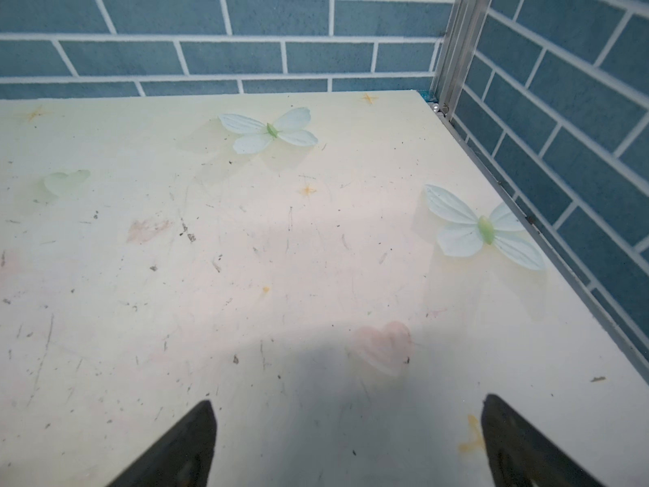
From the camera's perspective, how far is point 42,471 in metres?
0.132

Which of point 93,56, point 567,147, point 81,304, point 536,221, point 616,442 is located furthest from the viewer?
point 93,56

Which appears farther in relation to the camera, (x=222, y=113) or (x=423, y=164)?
(x=222, y=113)

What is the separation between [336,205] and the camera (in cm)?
24.6

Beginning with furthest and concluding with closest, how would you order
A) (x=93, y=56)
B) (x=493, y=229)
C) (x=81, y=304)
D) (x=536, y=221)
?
(x=93, y=56), (x=536, y=221), (x=493, y=229), (x=81, y=304)

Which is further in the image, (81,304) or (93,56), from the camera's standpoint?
(93,56)

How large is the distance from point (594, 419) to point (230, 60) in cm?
47.9

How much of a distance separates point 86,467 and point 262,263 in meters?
0.129

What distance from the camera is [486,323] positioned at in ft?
0.580

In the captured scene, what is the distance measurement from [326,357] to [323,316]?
2.5 cm

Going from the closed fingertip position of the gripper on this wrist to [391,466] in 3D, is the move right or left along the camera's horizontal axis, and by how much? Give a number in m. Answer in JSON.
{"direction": "right", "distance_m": 0.027}

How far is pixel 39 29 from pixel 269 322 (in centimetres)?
41.1

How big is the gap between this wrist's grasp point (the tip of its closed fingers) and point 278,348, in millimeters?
82

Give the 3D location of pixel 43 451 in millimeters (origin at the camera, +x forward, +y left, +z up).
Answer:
(137, 133, -92)

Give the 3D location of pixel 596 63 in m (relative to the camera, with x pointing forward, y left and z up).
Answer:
(0.227, -0.236, 0.146)

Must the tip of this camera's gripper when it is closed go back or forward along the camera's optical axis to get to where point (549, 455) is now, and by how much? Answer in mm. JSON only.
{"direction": "back", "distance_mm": 31}

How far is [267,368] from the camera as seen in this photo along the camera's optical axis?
15.9 centimetres

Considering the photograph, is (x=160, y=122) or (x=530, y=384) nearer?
(x=530, y=384)

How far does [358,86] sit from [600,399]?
42.6 centimetres

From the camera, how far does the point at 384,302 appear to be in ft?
0.610

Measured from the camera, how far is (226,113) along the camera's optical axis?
0.339m

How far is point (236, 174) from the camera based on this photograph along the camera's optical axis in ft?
0.886

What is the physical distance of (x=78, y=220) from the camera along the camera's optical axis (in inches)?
9.06

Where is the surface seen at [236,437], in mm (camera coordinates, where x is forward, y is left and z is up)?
(139, 44, -92)

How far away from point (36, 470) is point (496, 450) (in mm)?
196

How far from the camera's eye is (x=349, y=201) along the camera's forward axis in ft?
0.819

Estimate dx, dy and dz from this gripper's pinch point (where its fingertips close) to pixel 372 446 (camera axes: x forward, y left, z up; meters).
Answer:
(0.043, -0.019, -0.043)
